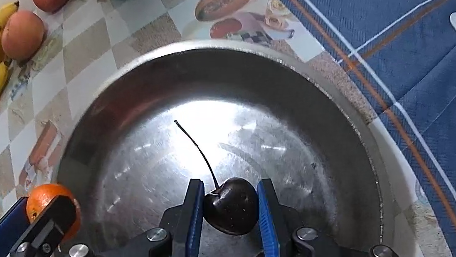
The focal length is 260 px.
how wide the dark cherry seen at (232,205) is? Tell me briefly. Answer: The dark cherry seen at (232,205): about 2.6 cm.
whats closer to the camera the dark cherry seen at (232,205) or the steel bowl seen at (262,115)
Tell me briefly. Answer: Going with the dark cherry.
